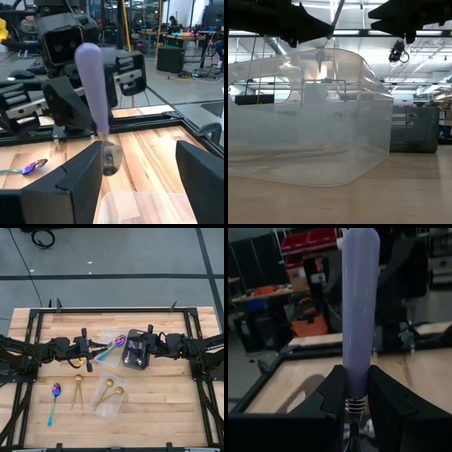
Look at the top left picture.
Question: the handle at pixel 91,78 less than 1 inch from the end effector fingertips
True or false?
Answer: False.

